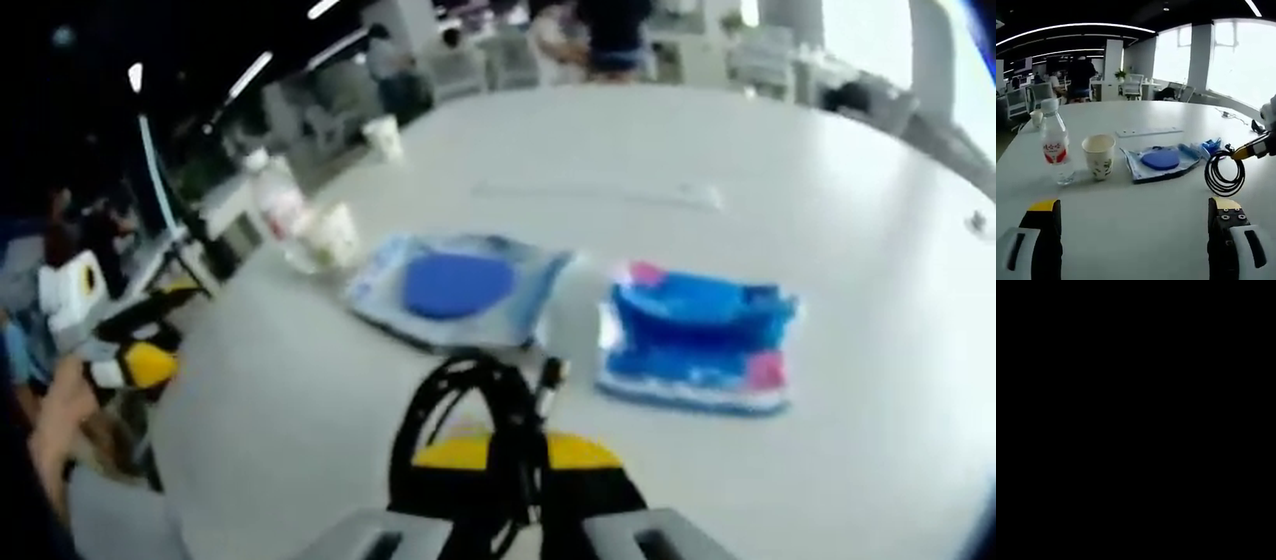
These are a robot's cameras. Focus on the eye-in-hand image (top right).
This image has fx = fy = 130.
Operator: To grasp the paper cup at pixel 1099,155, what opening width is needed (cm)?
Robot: 6 cm
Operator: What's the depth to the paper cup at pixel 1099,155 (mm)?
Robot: 245 mm
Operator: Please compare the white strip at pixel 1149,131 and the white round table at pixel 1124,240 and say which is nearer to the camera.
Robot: the white round table
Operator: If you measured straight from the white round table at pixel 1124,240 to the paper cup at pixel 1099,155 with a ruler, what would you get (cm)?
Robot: 16 cm
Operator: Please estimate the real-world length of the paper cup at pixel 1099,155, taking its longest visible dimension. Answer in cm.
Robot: 10 cm
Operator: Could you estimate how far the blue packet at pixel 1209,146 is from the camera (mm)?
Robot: 393 mm
